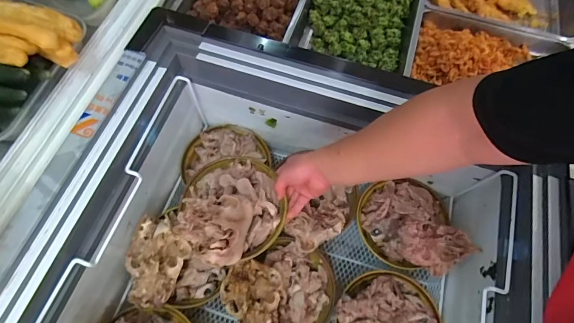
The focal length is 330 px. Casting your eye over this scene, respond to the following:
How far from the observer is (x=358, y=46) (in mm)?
711

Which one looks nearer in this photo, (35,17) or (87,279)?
(35,17)

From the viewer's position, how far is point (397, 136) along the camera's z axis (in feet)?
1.41

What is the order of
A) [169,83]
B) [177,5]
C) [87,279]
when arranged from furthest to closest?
1. [177,5]
2. [169,83]
3. [87,279]

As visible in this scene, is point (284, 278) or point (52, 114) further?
point (284, 278)

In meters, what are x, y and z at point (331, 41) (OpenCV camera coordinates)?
(0.096, -0.257, 0.713)

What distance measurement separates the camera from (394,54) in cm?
70.0

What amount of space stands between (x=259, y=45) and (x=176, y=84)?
7.06 inches

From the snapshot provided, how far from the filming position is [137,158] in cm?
57.9

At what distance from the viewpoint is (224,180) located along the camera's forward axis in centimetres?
61.1

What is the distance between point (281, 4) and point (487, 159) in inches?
21.53

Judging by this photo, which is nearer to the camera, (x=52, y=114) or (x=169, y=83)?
(x=52, y=114)

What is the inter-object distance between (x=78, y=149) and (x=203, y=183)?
208 millimetres

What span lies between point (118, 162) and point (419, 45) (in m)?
0.63

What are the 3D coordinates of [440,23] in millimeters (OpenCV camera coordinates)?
(339, -305, 739)

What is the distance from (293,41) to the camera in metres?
0.76

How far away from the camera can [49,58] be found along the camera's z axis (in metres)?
0.52

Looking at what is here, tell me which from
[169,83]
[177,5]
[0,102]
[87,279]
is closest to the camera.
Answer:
[0,102]

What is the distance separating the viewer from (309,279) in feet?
2.10

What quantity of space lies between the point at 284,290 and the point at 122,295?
31.1 centimetres

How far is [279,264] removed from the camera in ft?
2.14

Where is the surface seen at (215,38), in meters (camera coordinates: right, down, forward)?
(-0.131, -0.224, 0.610)

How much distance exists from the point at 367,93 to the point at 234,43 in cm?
25.8
